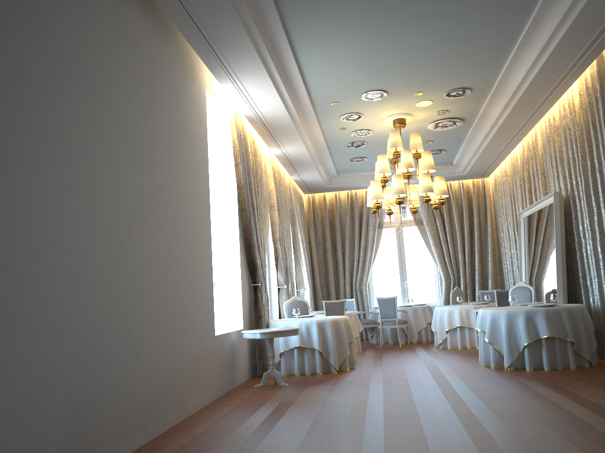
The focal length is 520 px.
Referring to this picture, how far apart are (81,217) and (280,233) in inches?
276

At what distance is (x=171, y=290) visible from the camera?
5.33m

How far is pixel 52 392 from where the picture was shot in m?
3.33

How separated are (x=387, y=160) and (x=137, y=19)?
518 centimetres

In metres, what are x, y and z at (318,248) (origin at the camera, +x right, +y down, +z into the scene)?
(0.45, 0.62, 14.57)

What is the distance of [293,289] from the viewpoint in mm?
11058

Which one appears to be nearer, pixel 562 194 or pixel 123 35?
pixel 123 35

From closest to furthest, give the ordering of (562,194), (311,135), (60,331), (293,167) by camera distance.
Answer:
(60,331), (562,194), (311,135), (293,167)

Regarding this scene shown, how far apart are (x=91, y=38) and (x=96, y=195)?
1.27 metres

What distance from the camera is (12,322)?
3014mm

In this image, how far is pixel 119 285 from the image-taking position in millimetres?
4281

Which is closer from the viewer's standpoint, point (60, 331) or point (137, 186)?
point (60, 331)

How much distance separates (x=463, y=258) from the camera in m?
13.7

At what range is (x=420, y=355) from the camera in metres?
9.65

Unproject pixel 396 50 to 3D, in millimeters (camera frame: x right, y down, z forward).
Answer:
(1240, -2321, 6894)

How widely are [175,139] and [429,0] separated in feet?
10.5

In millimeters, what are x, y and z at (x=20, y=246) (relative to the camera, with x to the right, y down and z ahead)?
(-1690, 119, 3138)

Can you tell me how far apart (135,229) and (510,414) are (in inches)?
148

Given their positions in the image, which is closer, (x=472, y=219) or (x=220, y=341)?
(x=220, y=341)

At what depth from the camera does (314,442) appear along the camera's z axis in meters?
4.22

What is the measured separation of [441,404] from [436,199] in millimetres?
4792

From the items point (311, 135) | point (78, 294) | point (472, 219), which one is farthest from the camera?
point (472, 219)

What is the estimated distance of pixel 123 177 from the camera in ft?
14.8
